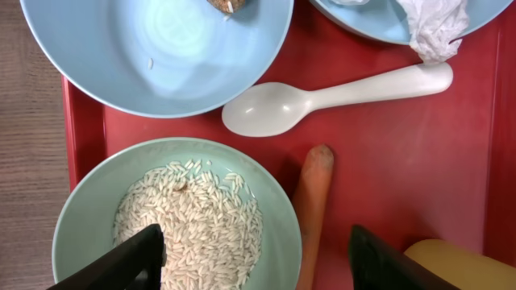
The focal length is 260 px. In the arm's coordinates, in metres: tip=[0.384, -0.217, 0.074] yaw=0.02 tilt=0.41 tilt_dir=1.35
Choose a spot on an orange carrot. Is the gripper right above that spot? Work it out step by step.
Orange carrot: at (309, 200)
Going straight down, the gripper lands at: (245, 195)
Gap right in the image: about 0.040 m
Gap up in the image: about -0.004 m
Image right, in the arm's axes = (cos(yaw), sin(yaw)) = (cos(0.02), sin(0.02)) = (1.000, 0.020)
Image up, in the arm's axes = (-sin(yaw), cos(yaw)) = (-0.020, 1.000)
Move = gap right * image right + gap up * image up = 0.040 * (1.000, 0.020) + (-0.004) * (-0.020, 1.000) = (0.040, -0.003) m
New position = tip + move = (0.384, -0.217) + (0.040, -0.003) = (0.424, -0.220) m
Length of the move = sqrt(0.040^2 + (-0.003)^2) = 0.040 m
Lined up (within 0.02 m)? 0.040 >= 0.02, so no
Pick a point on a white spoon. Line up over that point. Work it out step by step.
White spoon: at (266, 111)
Going straight down, the gripper lands at: (245, 195)
Gap right in the image: about 0.013 m
Gap up in the image: about 0.051 m
Image right, in the arm's axes = (cos(yaw), sin(yaw)) = (cos(0.02), sin(0.02)) = (1.000, 0.020)
Image up, in the arm's axes = (-sin(yaw), cos(yaw)) = (-0.020, 1.000)
Move = gap right * image right + gap up * image up = 0.013 * (1.000, 0.020) + 0.051 * (-0.020, 1.000) = (0.012, 0.051) m
New position = tip + move = (0.384, -0.217) + (0.012, 0.051) = (0.396, -0.166) m
Length of the move = sqrt(0.012^2 + 0.051^2) = 0.052 m
Already lined up (within 0.02 m)? 0.052 >= 0.02, so no
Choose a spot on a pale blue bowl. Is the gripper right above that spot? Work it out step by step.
Pale blue bowl: at (101, 36)
Going straight down, the gripper lands at: (245, 195)
Gap right in the image: about -0.084 m
Gap up in the image: about 0.093 m
Image right, in the arm's axes = (cos(yaw), sin(yaw)) = (cos(0.02), sin(0.02)) = (1.000, 0.020)
Image up, in the arm's axes = (-sin(yaw), cos(yaw)) = (-0.020, 1.000)
Move = gap right * image right + gap up * image up = -0.084 * (1.000, 0.020) + 0.093 * (-0.020, 1.000) = (-0.086, 0.091) m
New position = tip + move = (0.384, -0.217) + (-0.086, 0.091) = (0.298, -0.126) m
Length of the move = sqrt((-0.086)^2 + 0.091^2) = 0.125 m
Lined up (within 0.02 m)? 0.125 >= 0.02, so no
